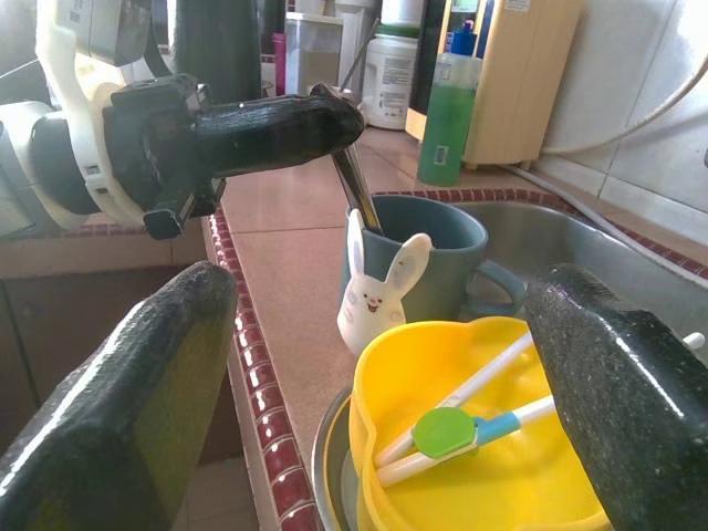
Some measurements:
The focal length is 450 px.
Measure the straight-line distance from the surface at x=16, y=291 to the surface at x=28, y=141.
(A) 124 mm
(B) 211 mm
(C) 357 mm
(D) 604 mm
D
Could you check which is nearer to the camera, the surface at x=263, y=503 or the surface at x=680, y=71?
(A) the surface at x=680, y=71
(B) the surface at x=263, y=503
B
Which of the surface at x=414, y=364 and the surface at x=16, y=291 is at the greater distance from the camera?
(A) the surface at x=414, y=364
(B) the surface at x=16, y=291
B
